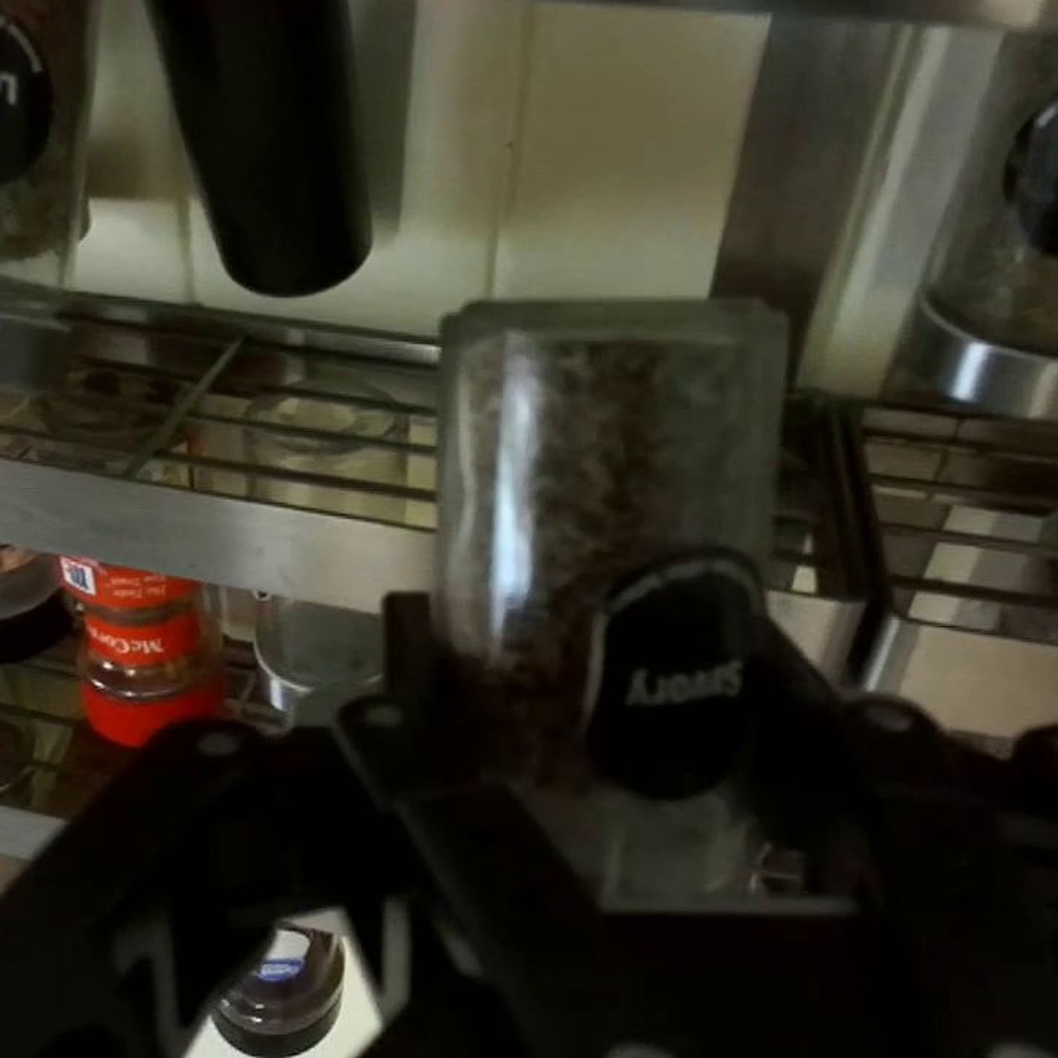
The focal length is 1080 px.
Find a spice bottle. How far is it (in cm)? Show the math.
Pixel: (149, 648)
Edges: (79, 655), (218, 632)
Span in the image = √((218 - 79)² + (655 - 632)²) = 141 px
True span ≈ 4.1 cm
Distance from the camera = focal length · true span / span in the image = 1080 · 4.1 / 141 = 31.4 cm
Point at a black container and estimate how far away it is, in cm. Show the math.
Pixel: (260, 71)
Edges: (189, 151), (356, 134)
Span in the image = √((356 - 189)² + (151 - 134)²) = 168 px
True span ≈ 3.5 cm
Distance from the camera = focal length · true span / span in the image = 1080 · 3.5 / 168 = 22.5 cm
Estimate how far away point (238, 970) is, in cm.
11.7
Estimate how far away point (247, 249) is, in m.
0.243
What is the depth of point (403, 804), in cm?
9.9
